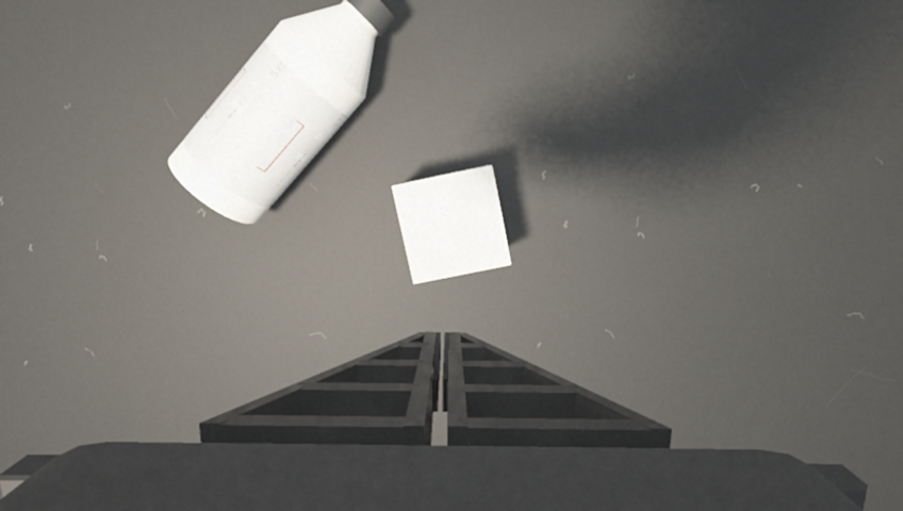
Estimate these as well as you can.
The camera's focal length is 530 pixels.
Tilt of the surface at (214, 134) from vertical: 70°
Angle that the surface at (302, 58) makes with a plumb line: 90°
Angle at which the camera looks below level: 80°
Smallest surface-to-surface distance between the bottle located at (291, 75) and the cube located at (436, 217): 5.1 cm
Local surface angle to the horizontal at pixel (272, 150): 35°
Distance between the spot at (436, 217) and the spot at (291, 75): 11.2 cm
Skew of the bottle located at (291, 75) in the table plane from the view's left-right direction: 47°
